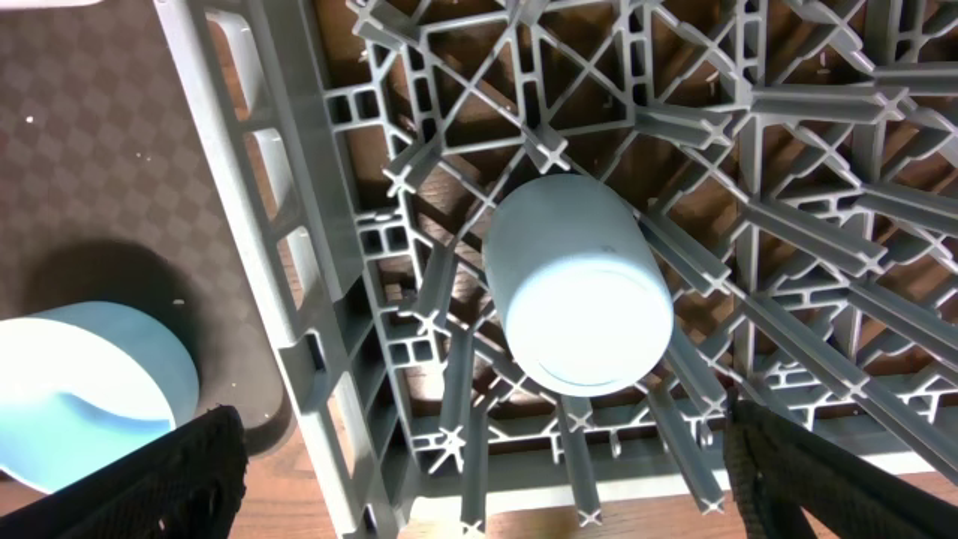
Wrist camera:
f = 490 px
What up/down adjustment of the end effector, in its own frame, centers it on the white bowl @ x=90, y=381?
Down 0.120 meters

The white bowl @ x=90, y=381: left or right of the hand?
left

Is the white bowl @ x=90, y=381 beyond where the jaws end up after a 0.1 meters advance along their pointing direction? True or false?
True

